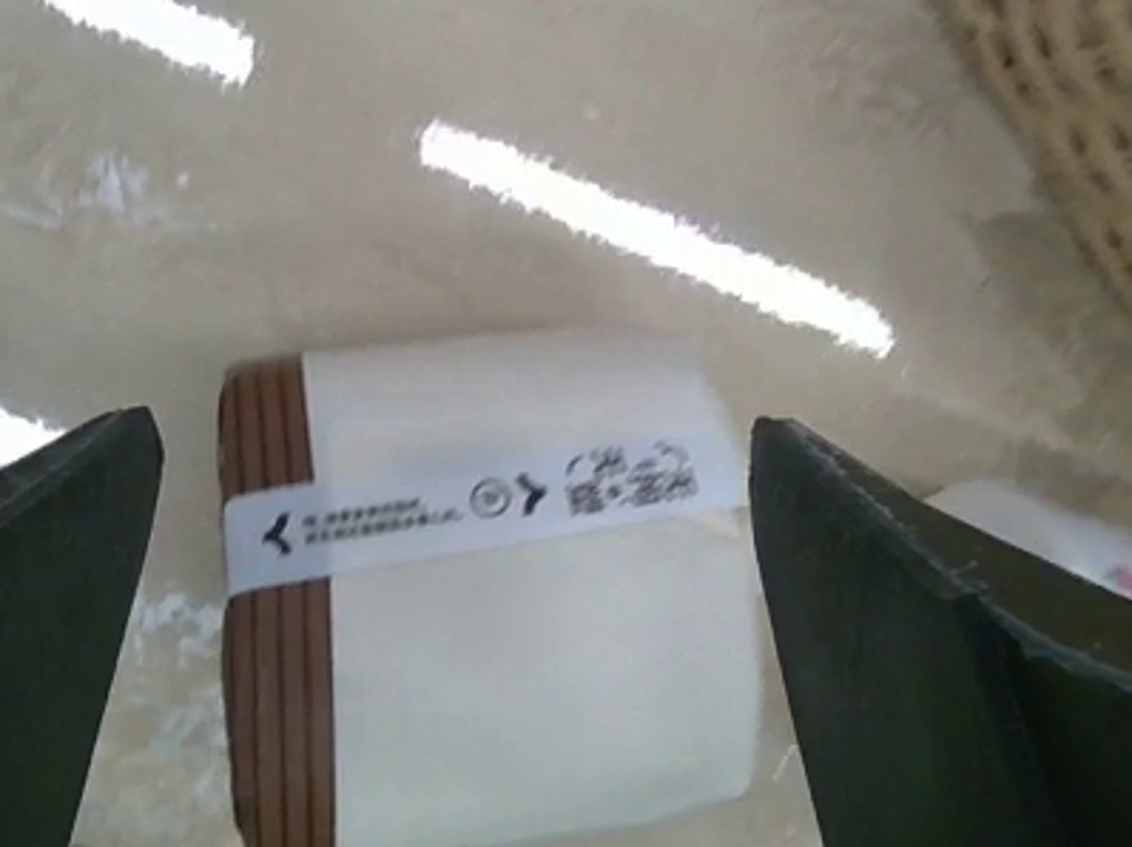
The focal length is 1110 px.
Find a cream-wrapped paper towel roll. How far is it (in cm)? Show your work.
Position in the image: (496, 581)
Endpoints: (463, 343), (508, 841)
Apparent span = sqrt((508 - 463)^2 + (841 - 343)^2) = 500 px
Physical span: about 10.6 cm
Depth = focal length * physical span / apparent span = 1110 * 10.6 / 500 = 23.5 cm
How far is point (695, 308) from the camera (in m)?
0.341
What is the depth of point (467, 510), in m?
0.226
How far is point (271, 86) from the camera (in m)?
0.316
